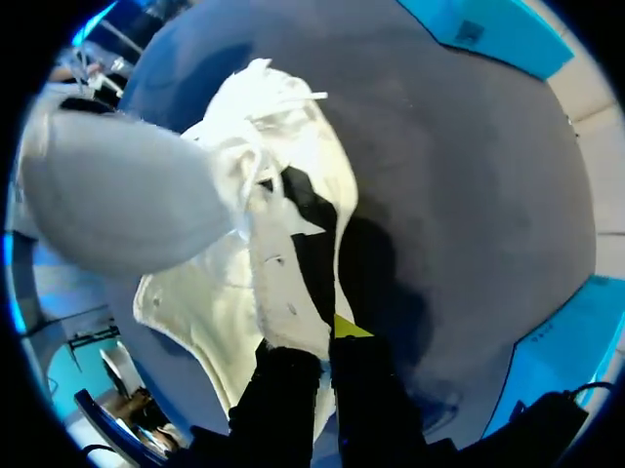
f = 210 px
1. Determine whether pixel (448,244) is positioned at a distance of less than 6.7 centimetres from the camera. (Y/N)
N
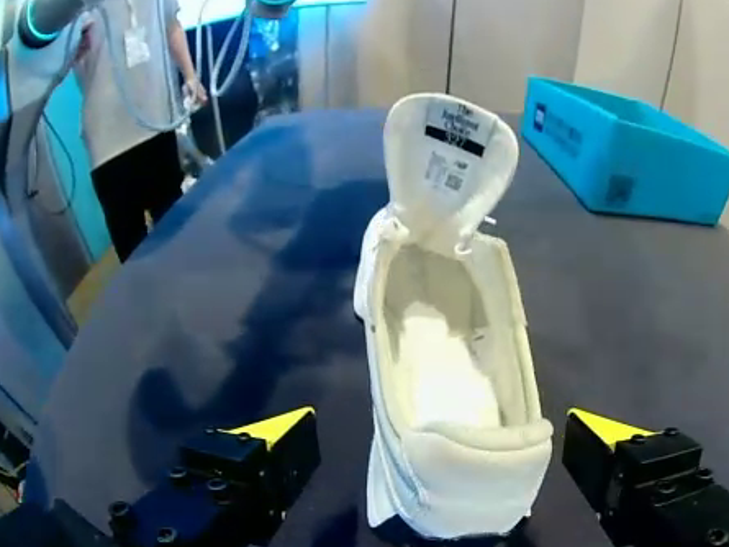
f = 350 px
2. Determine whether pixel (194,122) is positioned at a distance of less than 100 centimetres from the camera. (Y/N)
N
